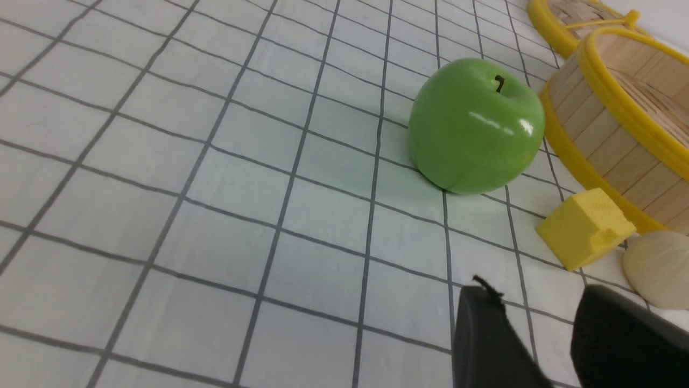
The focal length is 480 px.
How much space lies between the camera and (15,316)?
0.171 meters

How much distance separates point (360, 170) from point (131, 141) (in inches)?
4.95

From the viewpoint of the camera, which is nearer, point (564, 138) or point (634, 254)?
point (634, 254)

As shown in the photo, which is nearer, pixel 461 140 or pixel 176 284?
pixel 176 284

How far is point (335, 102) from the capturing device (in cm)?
32.7

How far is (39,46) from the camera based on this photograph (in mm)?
260

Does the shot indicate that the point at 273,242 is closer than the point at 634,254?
Yes

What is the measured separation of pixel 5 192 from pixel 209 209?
81 mm

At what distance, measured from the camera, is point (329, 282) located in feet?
0.755

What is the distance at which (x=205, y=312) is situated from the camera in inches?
7.77

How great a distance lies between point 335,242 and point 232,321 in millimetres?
69

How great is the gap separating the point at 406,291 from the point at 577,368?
134 mm

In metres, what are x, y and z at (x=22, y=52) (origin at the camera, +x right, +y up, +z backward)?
(-0.169, 0.076, -0.253)

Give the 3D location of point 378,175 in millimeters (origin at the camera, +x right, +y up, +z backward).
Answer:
(19, 15, -295)

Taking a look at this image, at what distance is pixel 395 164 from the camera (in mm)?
308

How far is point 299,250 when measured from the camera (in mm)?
235

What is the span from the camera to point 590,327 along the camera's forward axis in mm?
106

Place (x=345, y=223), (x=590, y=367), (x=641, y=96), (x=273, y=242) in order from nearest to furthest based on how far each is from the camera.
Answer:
(x=590, y=367) → (x=273, y=242) → (x=345, y=223) → (x=641, y=96)

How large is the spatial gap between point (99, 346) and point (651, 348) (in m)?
0.169

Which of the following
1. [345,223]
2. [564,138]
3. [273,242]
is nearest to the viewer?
[273,242]

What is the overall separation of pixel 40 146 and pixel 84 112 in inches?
1.21

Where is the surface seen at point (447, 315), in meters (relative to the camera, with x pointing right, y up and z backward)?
(0.050, -0.058, -0.244)

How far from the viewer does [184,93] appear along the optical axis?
27.8cm
